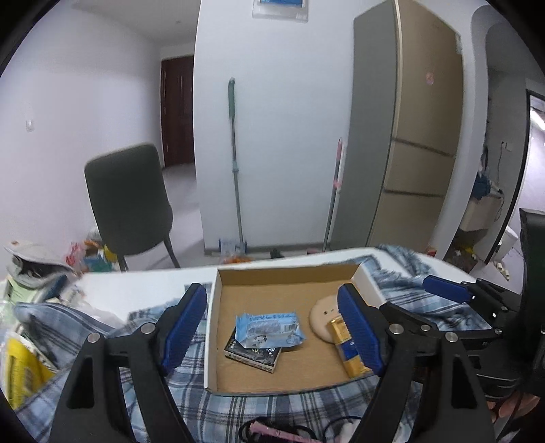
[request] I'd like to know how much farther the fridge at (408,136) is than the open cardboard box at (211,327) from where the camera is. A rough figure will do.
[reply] ~0.50 meters
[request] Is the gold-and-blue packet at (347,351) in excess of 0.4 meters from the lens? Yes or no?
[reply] No
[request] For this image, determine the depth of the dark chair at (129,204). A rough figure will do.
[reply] ~0.77 meters
